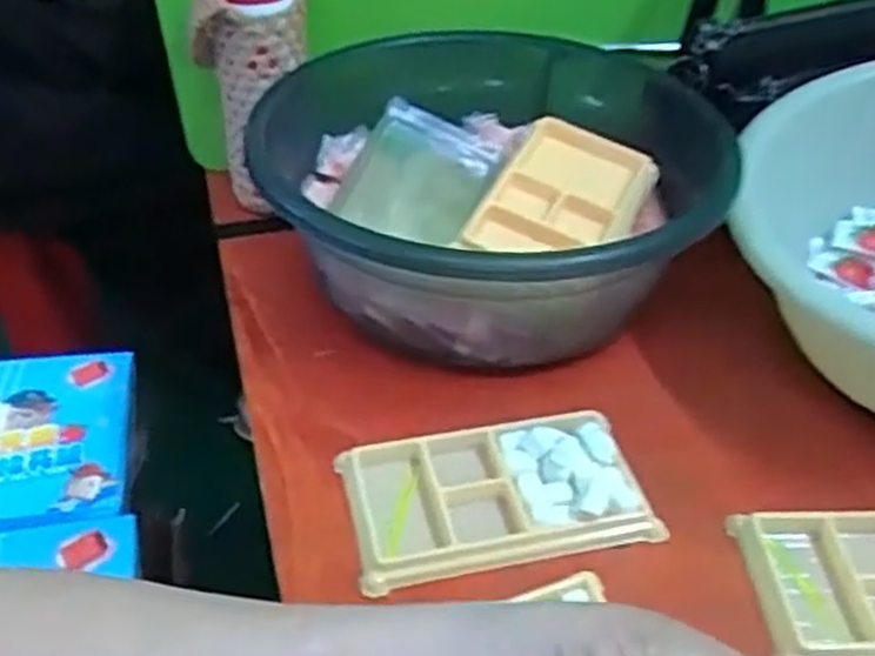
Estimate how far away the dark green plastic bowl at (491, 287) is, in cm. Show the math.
Edges: (244, 160), (742, 160)
Actual span ≈ 28.5 cm
Span in the image = 742 − 244 = 498 px
Focal length ≈ 910 px
Distance from the camera = focal length × actual span / span in the image = 910 × 28.5 / 498 = 52.1 cm
